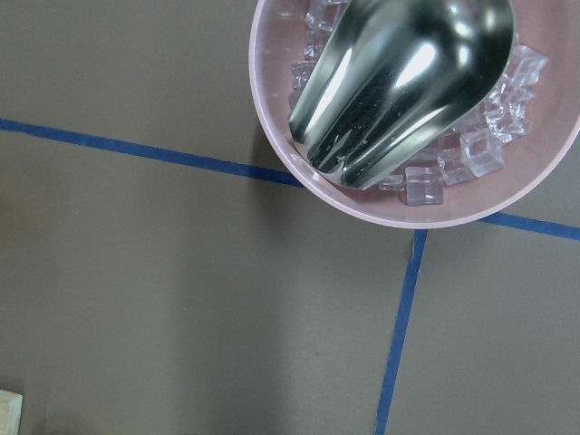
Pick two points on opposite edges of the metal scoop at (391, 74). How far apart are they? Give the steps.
Actual span ≈ 9.4 cm
Opposite edges: (329, 41), (464, 114)
Span in the image = √((464 − 329)² + (114 − 41)²) = 153 px
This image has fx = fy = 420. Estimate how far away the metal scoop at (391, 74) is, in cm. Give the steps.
Distance = focal length × actual span / span in the image = 420 × 9.4 / 153 = 25.8 cm
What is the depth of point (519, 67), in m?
0.28
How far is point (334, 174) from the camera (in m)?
0.28
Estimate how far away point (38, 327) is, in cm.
36.6
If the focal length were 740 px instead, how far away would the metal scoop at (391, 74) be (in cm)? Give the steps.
Distance = focal length × actual span / span in the image = 740 × 9.4 / 153 = 45.5 cm
